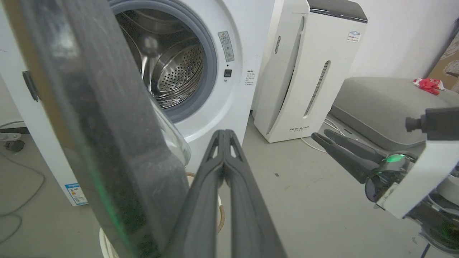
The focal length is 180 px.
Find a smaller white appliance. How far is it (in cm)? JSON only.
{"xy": [322, 25], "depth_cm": 69.6}
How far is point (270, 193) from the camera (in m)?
0.762
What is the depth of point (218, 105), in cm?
57.2
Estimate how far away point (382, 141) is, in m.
1.053
